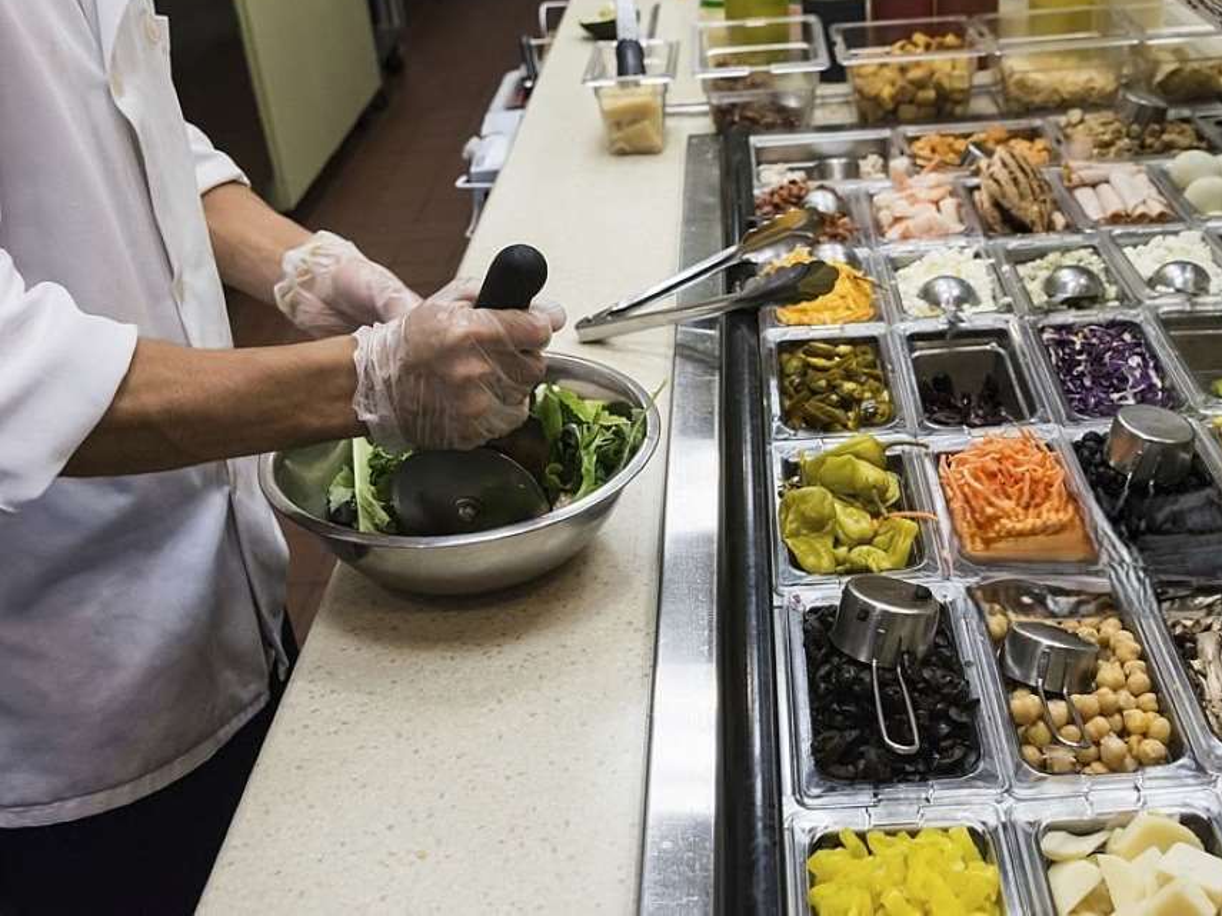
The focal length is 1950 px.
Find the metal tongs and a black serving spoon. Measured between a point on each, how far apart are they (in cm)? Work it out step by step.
Metal tongs: at (716, 263), depth ≈ 172.3 cm
Black serving spoon: at (492, 465), depth ≈ 133.7 cm
Difference across the image ≈ 22.3 cm
Depth difference = 172.3 - 133.7 = 38.6 cm
Straight-line distance = √(difference across the image² + depth difference²) = √(22.3² + 38.6²) = 44.6 cm
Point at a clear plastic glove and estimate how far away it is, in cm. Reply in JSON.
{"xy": [450, 370], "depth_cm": 128.9}
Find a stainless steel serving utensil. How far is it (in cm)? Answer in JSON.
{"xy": [722, 305], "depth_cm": 165.4}
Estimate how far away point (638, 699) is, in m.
1.30
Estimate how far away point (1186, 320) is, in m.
1.66
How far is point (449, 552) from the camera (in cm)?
130.9
